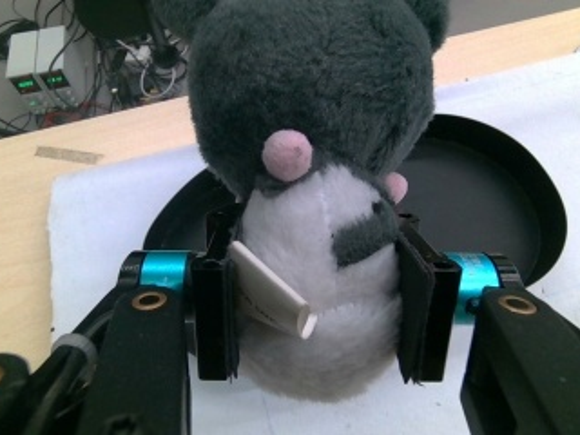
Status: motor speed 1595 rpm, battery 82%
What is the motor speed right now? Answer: The motor speed is 1595 rpm.
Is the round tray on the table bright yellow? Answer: No, it's black.
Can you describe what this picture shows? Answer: A robot gripper is holding a grey and white stuffed animal in front of a dark round tray on a white cloth, with electronics and cables in the background.
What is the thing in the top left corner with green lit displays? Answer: It looks like a pair of pale electronic units, possibly power supplies, with cables around them.
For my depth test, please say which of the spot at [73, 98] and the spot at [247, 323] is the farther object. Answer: The spot at [73, 98].
